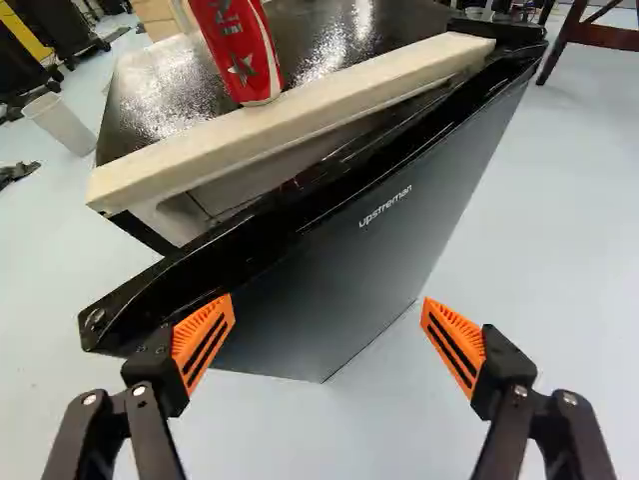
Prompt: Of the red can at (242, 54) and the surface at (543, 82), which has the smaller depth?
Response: The red can at (242, 54).

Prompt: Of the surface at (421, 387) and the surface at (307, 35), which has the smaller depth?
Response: The surface at (307, 35).

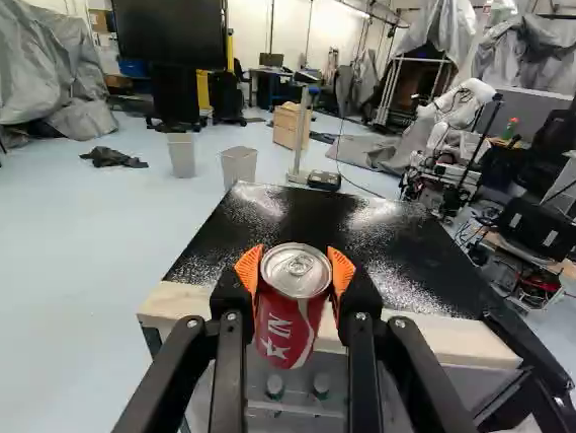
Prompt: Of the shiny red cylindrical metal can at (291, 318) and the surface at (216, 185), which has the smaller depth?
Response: The shiny red cylindrical metal can at (291, 318).

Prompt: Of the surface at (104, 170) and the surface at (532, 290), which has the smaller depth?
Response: The surface at (532, 290).

